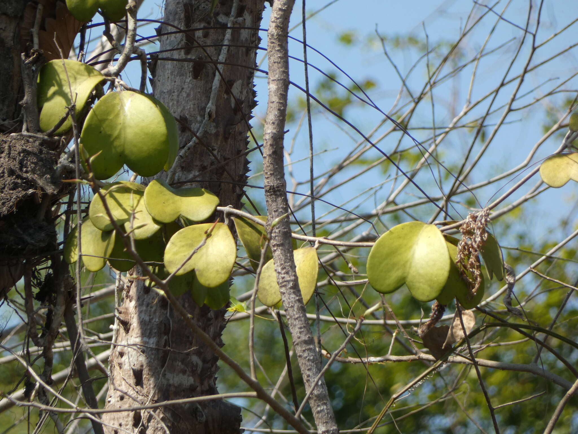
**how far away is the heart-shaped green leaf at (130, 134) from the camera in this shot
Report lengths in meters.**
That's 0.957 meters.

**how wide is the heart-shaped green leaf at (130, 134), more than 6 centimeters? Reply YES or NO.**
YES

